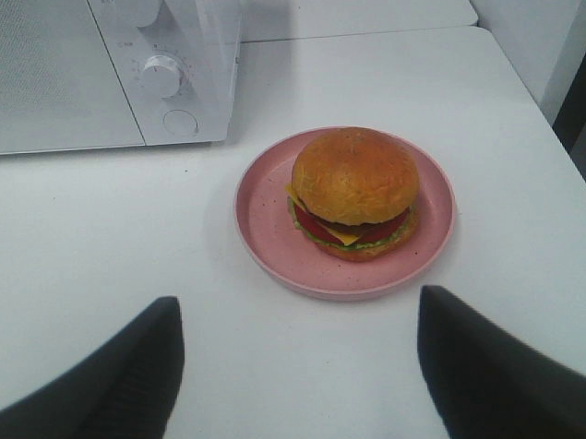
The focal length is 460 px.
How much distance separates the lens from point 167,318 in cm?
10.7

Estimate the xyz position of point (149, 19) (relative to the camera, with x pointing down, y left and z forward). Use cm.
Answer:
(-16.9, 12.1, 38.7)

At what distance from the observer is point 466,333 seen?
9.3cm

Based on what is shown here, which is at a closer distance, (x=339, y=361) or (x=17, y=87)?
(x=339, y=361)

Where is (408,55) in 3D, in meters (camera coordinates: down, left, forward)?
(-0.229, -0.161, 0.642)

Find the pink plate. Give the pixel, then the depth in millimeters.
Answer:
(269, 215), 453 millimeters

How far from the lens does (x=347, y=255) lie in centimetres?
39.0

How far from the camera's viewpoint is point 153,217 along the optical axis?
47.6 cm

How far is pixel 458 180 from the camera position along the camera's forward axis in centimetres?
48.7

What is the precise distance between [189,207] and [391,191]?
8.95 inches

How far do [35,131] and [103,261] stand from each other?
0.172 m

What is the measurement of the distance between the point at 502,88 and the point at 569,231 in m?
0.228

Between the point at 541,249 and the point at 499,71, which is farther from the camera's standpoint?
the point at 499,71

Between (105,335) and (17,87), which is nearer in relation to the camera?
(105,335)

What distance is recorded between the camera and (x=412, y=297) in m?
0.403

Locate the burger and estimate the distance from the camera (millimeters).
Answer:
(356, 192), 345 millimeters

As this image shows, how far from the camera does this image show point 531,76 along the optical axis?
575mm

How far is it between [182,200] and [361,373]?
253mm

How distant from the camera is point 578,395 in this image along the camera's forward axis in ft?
0.234
